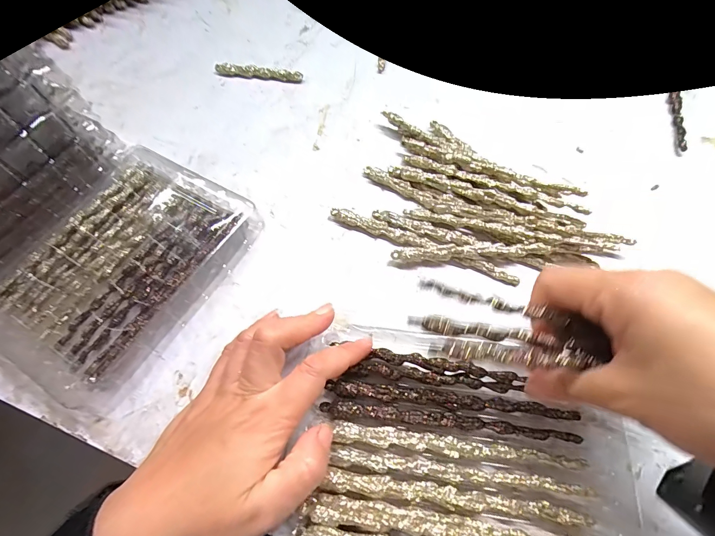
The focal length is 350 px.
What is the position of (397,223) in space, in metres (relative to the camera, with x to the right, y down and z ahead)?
(0.033, -0.037, 0.288)

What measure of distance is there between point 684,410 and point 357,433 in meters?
0.154

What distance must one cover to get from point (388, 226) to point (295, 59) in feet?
0.843

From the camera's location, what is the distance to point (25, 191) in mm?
277

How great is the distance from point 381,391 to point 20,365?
254mm

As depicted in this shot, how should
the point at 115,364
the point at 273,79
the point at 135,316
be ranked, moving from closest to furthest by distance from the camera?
the point at 115,364
the point at 135,316
the point at 273,79

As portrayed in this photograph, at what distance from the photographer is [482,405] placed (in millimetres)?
218

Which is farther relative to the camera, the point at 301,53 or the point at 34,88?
the point at 301,53

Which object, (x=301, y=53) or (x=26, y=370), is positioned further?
(x=301, y=53)

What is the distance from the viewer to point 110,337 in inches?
10.03

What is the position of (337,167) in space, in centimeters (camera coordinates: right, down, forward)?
(-1.9, -9.4, 33.0)

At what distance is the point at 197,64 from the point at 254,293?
320 mm

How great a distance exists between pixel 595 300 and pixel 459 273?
0.389 ft

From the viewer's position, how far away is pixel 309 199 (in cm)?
31.7

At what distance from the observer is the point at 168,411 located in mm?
235

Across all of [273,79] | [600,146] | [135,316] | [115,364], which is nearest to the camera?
[115,364]

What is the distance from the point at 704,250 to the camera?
0.275m

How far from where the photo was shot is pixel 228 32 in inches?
17.45

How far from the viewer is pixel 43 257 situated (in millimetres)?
278

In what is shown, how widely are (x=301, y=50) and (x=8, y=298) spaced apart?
0.375 m

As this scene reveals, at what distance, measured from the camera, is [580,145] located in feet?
1.070

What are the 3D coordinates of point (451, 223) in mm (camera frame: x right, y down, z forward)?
(75, -36, 282)
